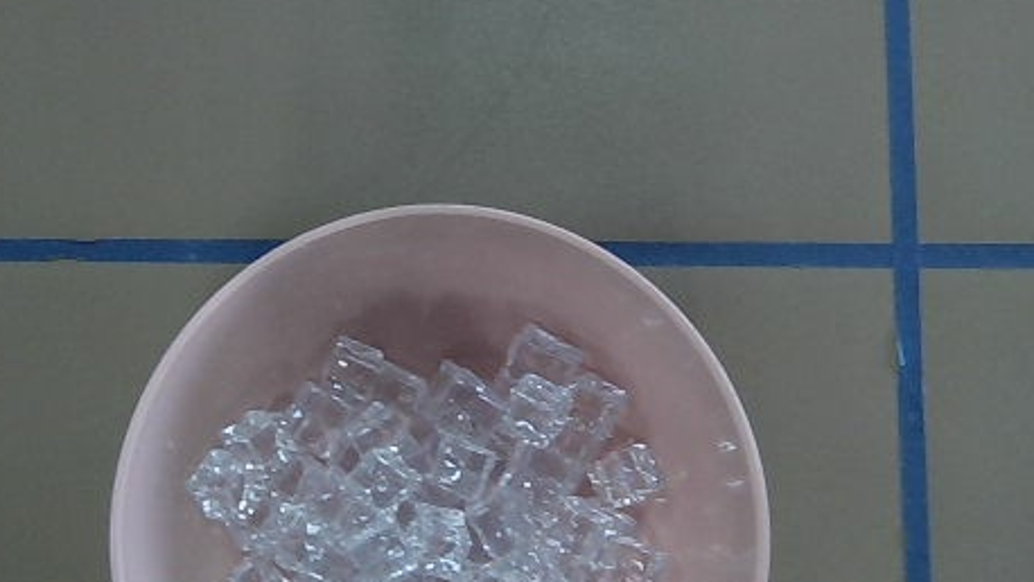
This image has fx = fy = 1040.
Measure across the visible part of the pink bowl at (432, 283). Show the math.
True size: about 20.2 cm
Edge pixels: (111, 540), (768, 540)
Apparent size = 768 - 111 = 657 px
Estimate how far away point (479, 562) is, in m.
0.363
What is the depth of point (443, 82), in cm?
44.1
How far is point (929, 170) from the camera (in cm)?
42.1
